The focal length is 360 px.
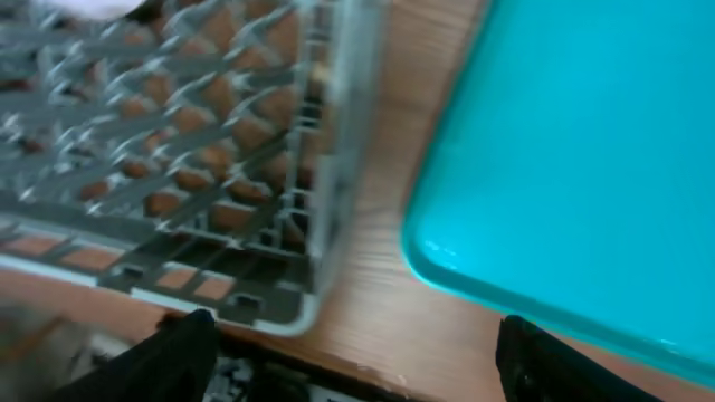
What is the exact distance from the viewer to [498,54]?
0.259 m

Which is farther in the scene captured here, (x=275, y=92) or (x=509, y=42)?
(x=275, y=92)

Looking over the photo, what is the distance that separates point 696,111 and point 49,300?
656 millimetres

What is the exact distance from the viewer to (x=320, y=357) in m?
0.389

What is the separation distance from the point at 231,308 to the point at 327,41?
0.206 m

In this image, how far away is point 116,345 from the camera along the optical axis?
17.18 inches

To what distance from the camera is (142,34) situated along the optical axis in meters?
0.284

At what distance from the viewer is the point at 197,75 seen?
11.35 inches

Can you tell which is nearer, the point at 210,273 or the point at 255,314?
the point at 255,314

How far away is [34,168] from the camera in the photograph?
33.4cm

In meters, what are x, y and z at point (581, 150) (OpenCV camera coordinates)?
(0.168, -0.039, 0.272)

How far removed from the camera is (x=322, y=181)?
0.208 meters

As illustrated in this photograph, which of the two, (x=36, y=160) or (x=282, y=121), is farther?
(x=36, y=160)

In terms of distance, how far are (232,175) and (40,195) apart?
0.188 m

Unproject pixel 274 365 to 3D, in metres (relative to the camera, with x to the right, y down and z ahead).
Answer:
(-0.089, 0.172, 0.380)

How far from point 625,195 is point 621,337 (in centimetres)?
13.5

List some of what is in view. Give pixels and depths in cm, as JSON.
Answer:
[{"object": "grey dish rack", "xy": [169, 134], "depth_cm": 31.1}]

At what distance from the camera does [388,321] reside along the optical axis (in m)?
0.358
